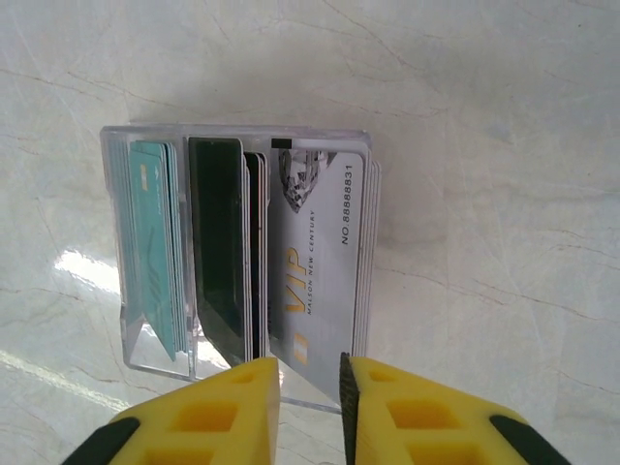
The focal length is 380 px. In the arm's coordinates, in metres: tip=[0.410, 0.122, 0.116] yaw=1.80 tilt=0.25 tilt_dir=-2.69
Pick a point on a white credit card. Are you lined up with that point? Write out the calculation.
White credit card: pixel (315, 207)
Going straight down, the gripper lands at: (317, 309)
Gap right in the picture ≈ -0.001 m
Gap up in the picture ≈ 0.035 m
Picture right, in the arm's axes = (cos(yaw), sin(yaw)) = (cos(1.80), sin(1.80)) = (-0.227, 0.974)
Picture up, in the arm's axes = (-sin(yaw), cos(yaw)) = (-0.974, -0.227)
Move = gap right · picture right + gap up · picture up = -0.001 · (-0.227, 0.974) + 0.035 · (-0.974, -0.227) = (-0.034, -0.009) m
New position = tip + move = (0.410, 0.122) + (-0.034, -0.009) = (0.376, 0.113) m
Distance to move = √((-0.034)² + (-0.009)²) = 0.035 m
Lined up (within 0.02 m)? 0.035 ≥ 0.02, so no
